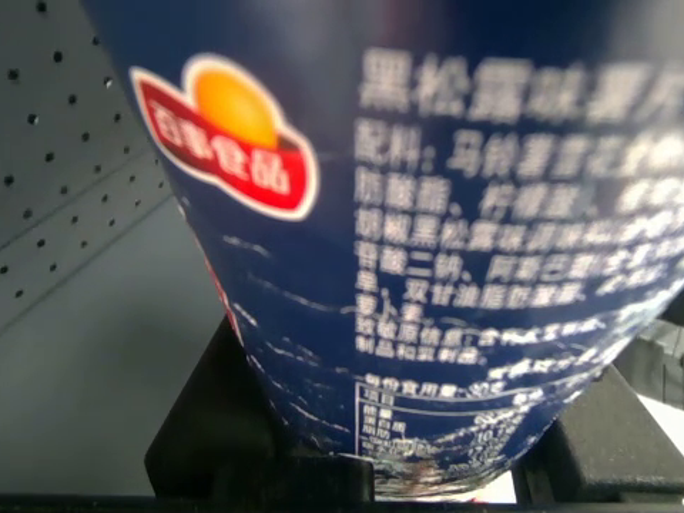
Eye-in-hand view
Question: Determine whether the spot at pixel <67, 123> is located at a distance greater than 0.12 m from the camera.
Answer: yes

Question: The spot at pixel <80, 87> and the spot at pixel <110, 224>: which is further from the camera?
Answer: My answer is the spot at pixel <110, 224>.

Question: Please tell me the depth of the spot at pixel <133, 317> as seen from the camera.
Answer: Roughly 0.305 m from the viewpoint.

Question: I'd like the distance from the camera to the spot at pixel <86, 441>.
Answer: Around 0.253 m.

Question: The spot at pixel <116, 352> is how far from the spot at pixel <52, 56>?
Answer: Close to 0.168 m.

